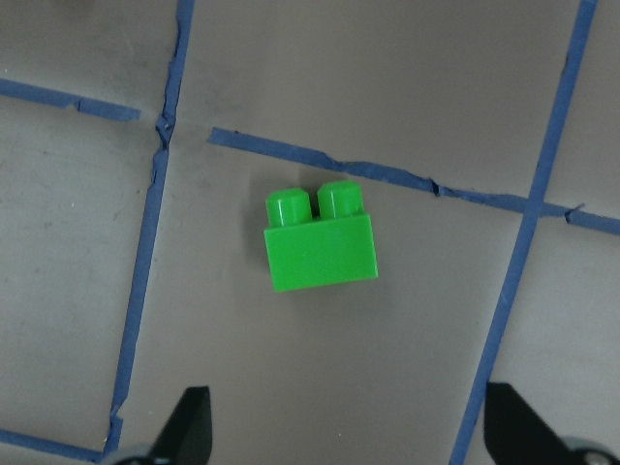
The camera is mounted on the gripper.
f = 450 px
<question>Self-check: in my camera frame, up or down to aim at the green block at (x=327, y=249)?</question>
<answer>Up</answer>
